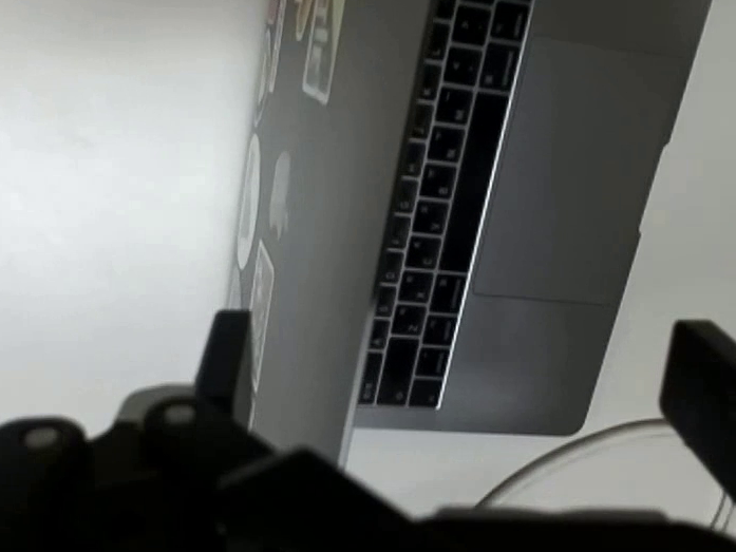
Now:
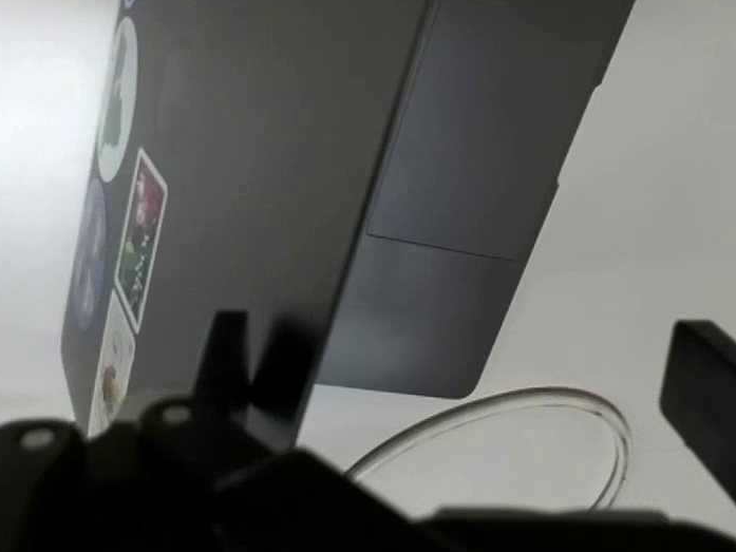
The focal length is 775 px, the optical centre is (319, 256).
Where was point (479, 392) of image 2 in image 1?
[587, 428]
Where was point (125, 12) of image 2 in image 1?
[253, 130]
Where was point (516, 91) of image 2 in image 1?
[593, 156]
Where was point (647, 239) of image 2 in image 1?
[728, 274]
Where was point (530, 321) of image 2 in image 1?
[626, 359]
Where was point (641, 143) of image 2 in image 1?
[711, 188]
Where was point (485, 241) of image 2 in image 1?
[577, 290]
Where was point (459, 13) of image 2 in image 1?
[537, 96]
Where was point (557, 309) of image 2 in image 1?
[650, 346]
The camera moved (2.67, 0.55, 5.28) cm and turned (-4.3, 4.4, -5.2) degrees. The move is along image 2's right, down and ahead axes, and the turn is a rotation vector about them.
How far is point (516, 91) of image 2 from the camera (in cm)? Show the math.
In image 1: (593, 156)
Lens distortion: small
Corrected for the turn = (593, 156) rotated by (4.3, -4.4, 5.2) degrees = (541, 122)
Disparity in y = 122 − 91 = 31 px
Pixels from centre = 122 − 256 = -134 px
Depth = (focal length × move down − pixels from centre × move ahead) / disparity = (775 × 0.55 − (-134) × 5.28) / 31 = (426.25 − (-707.52)) / 31 = 1133.77 / 31 = 36.6 cm
